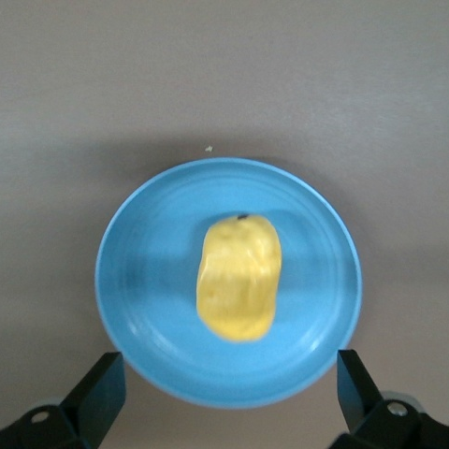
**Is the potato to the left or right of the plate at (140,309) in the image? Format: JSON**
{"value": "right"}

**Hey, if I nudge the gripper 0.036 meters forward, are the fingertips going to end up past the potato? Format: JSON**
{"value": false}

